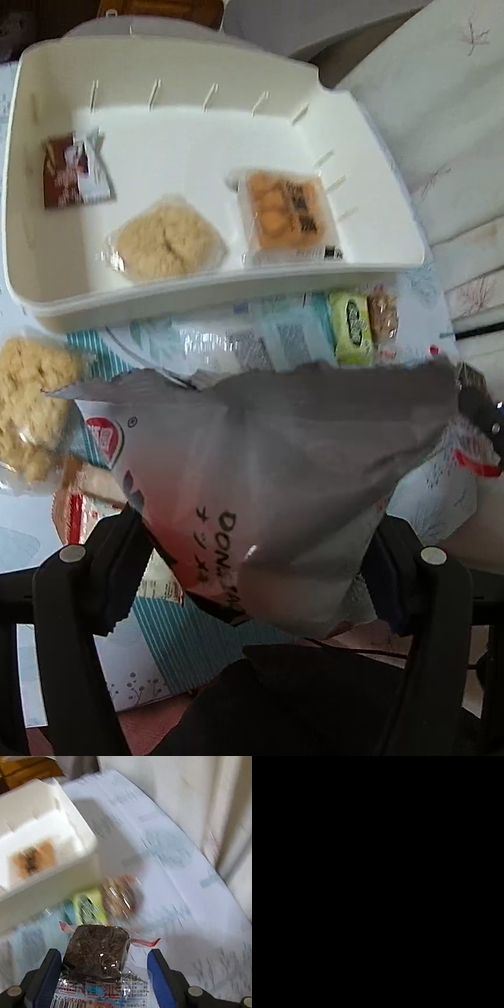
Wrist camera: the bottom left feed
Before the grasp: does the dark brown cake @ (100, 953) fit within a 2 centimetres grip aperture?
A: Yes B: No
B: No
Distance of the dark brown cake @ (100, 953) from the lens?
A: 2.4 centimetres B: 24.4 centimetres C: 11.2 centimetres D: 5.2 centimetres
C: 11.2 centimetres
